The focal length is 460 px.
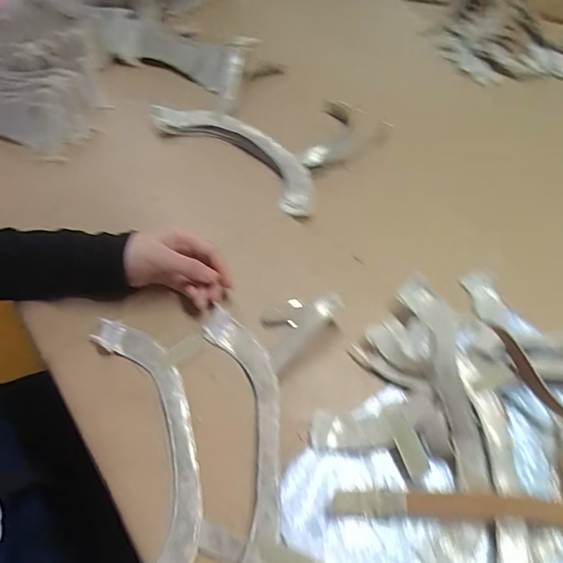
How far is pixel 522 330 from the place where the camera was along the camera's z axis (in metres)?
0.430

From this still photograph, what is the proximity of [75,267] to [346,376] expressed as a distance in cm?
28.4

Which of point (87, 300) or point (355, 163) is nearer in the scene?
point (87, 300)

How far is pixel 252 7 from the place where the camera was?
0.882m

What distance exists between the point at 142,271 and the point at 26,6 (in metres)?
0.579

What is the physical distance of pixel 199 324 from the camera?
44.1cm

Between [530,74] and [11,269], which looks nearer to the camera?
[11,269]

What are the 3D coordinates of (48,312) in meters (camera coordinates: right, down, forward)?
(-0.227, 0.031, 0.445)

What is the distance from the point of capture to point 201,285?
1.460 ft

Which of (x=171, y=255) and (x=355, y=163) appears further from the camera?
(x=355, y=163)

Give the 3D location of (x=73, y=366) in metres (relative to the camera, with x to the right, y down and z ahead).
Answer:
(-0.189, 0.077, 0.415)

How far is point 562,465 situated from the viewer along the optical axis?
0.349 metres

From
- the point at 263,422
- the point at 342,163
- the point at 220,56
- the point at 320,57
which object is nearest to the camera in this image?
the point at 263,422

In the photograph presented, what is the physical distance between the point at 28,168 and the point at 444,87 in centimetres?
60.1

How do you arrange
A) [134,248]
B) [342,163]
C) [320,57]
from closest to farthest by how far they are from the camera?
[134,248]
[342,163]
[320,57]

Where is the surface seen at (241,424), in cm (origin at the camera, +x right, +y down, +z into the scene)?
(-3.4, 12.0, 38.3)

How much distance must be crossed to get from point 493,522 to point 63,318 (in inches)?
15.88

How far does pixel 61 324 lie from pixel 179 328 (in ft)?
0.372

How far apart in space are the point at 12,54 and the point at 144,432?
1.788ft

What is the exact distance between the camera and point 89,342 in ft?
1.398

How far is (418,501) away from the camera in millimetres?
340

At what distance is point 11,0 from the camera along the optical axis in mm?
706

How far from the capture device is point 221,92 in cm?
64.6
